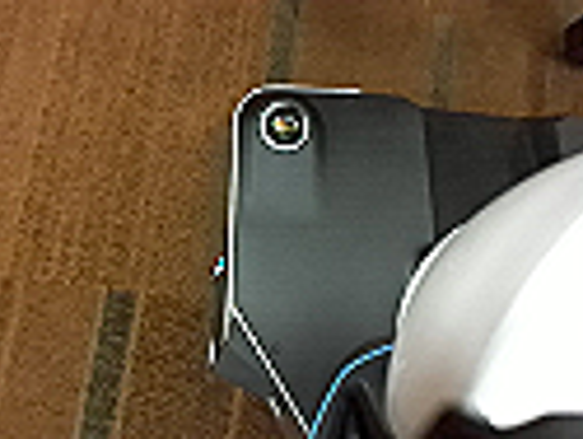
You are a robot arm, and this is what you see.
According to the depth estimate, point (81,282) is 675 mm from the camera.
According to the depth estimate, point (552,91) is 875 mm from the camera.
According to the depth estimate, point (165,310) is 689 mm from the camera.
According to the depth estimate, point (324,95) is 506 mm from the camera.
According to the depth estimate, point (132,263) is 689 mm from the camera.
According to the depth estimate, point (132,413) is 667 mm from the camera.
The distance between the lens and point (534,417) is 90 mm.
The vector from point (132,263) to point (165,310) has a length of 91 mm.
